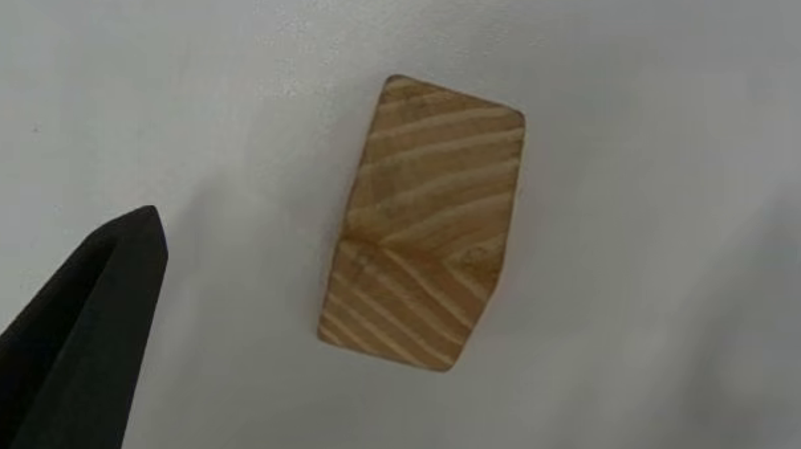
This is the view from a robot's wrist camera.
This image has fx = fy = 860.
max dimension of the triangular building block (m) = 0.048
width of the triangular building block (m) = 0.025
